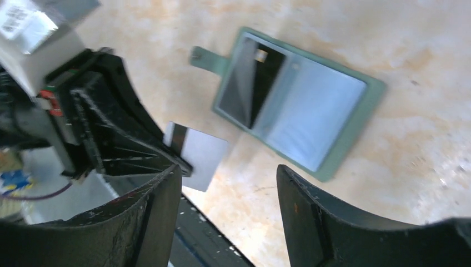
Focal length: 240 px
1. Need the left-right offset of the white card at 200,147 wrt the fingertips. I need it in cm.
2.8 cm left
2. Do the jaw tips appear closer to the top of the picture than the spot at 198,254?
yes
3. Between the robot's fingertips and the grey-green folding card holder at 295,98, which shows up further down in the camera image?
the robot's fingertips
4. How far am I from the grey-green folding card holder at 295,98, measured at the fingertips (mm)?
123 mm
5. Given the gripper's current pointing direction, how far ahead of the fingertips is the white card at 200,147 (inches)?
2.0 in
